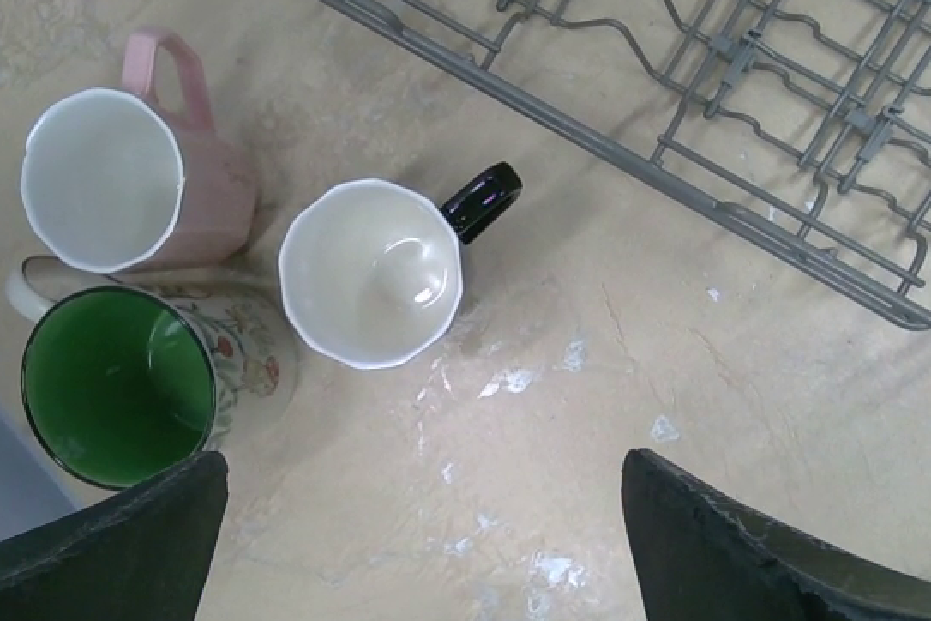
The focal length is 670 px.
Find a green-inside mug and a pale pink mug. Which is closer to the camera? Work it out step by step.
Green-inside mug: pixel (139, 374), depth ≈ 41.4 cm
Pale pink mug: pixel (132, 186), depth ≈ 34.0 cm
Compare the depths: 34.0 < 41.4
Closer to the camera: pale pink mug
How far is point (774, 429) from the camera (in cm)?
39.2
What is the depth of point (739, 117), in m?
0.367
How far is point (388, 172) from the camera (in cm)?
40.0
